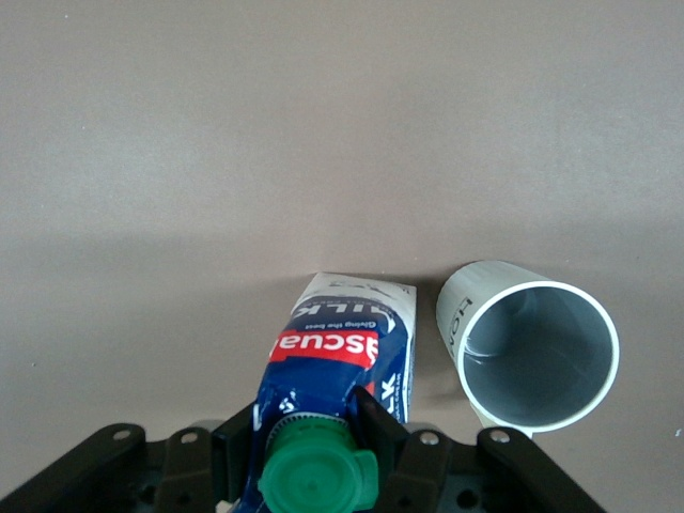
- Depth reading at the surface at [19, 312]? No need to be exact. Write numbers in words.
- Thirty-three centimetres
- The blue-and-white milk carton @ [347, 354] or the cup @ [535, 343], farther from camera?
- The cup
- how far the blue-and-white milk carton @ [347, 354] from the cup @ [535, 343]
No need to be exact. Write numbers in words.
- Twenty centimetres
